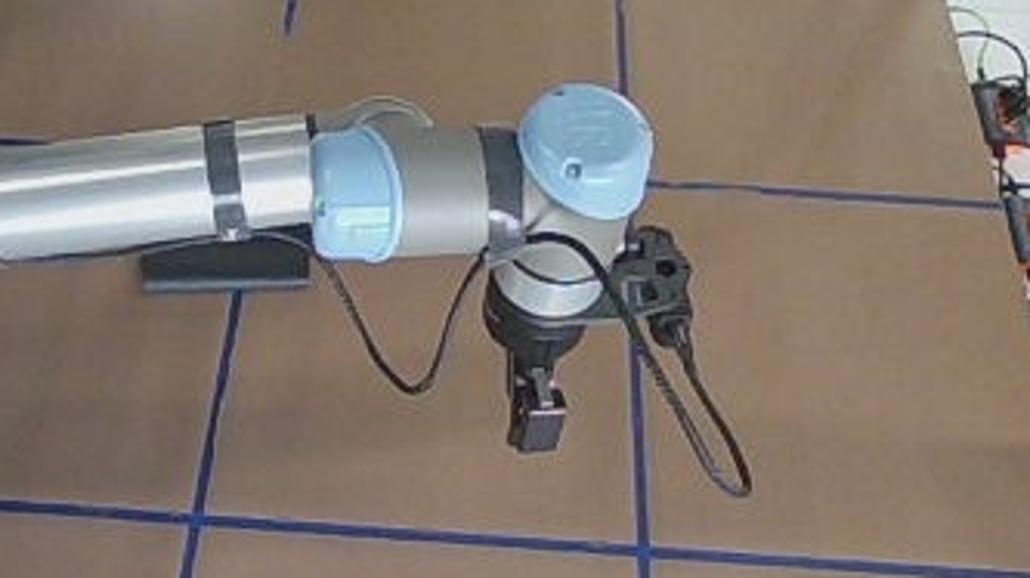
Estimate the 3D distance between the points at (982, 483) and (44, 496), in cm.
85.4
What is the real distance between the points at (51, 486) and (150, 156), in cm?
44.4
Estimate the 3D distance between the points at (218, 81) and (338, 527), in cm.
54.5
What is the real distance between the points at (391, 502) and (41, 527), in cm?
31.3
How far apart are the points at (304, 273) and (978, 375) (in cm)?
66.6
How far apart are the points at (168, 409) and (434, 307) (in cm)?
27.7
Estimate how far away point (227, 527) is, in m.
1.020
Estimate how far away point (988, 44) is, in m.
1.473
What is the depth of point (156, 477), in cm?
104.8
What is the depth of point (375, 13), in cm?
138.4
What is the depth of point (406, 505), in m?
1.029
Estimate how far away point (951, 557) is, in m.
1.005
